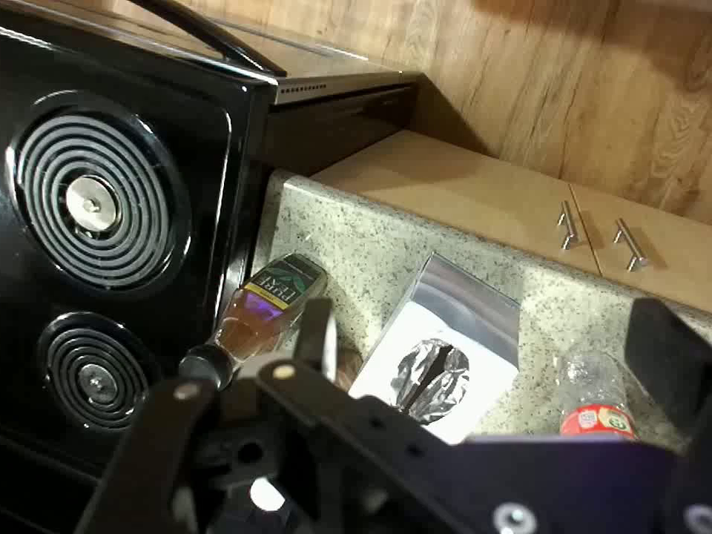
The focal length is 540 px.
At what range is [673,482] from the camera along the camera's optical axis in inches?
2.90

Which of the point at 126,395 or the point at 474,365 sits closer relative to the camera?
the point at 474,365

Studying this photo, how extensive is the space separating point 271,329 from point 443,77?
3.395 ft

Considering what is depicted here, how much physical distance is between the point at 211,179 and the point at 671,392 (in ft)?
1.66

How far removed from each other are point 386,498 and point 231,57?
1.842ft

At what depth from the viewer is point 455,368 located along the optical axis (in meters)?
0.48

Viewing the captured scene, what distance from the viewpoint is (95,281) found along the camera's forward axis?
652 millimetres

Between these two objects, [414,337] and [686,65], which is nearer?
[414,337]

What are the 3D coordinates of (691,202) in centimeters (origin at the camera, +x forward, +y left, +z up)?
(127.3, -80.9, 15.5)

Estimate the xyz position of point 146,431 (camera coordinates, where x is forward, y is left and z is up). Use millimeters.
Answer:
(98, 37, -29)

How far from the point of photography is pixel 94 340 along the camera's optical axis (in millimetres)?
685

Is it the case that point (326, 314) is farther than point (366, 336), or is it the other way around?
point (366, 336)

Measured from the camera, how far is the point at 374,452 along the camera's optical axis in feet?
0.28

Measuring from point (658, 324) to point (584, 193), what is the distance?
1097mm

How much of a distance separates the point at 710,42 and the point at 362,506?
140.8 cm

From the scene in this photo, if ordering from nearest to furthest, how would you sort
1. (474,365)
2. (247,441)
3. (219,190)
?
(247,441) < (474,365) < (219,190)

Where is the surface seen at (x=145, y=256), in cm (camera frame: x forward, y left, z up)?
(62.1, 23.4, 1.2)

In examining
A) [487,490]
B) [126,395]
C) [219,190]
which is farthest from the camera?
[126,395]

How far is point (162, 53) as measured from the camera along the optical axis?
1.760 feet

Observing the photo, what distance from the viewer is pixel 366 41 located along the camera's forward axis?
1.38 metres

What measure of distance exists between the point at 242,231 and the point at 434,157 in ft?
1.90

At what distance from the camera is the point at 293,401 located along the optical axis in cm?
10.6

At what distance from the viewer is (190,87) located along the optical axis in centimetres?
53.7
